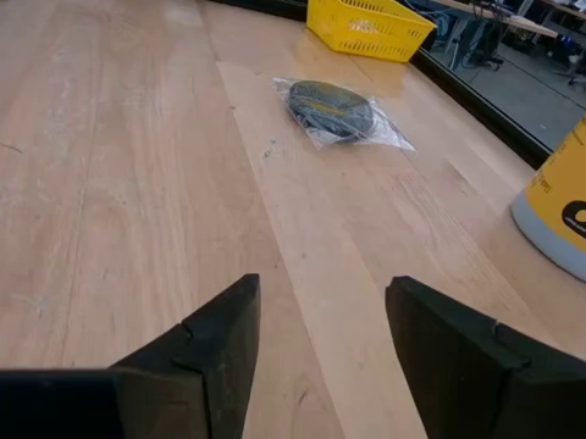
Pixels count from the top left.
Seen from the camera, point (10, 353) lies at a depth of 13.1 centimeters.
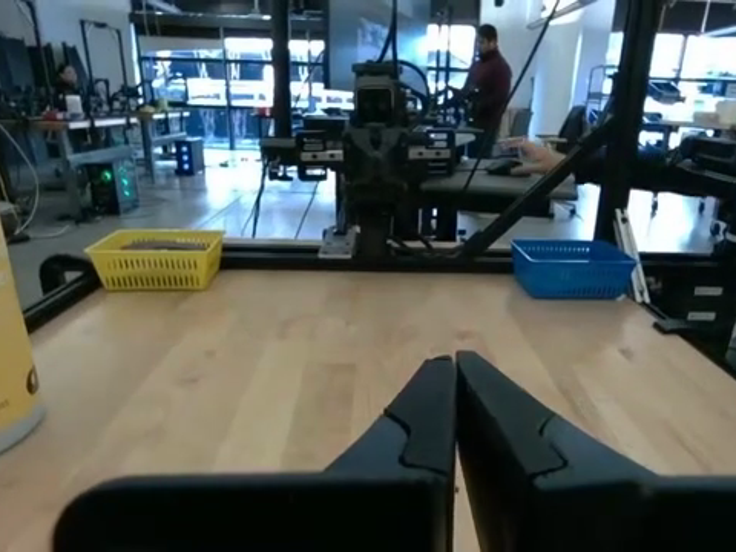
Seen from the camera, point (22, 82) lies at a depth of 385.8 centimeters.
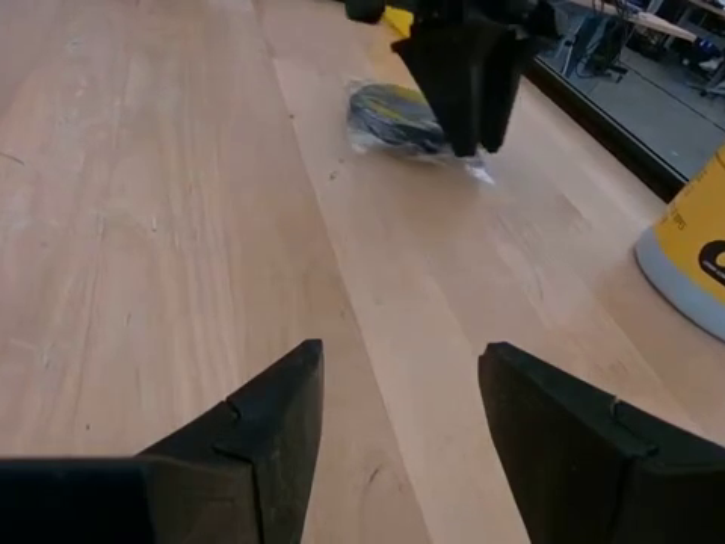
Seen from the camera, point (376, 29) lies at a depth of 53.3 centimeters.
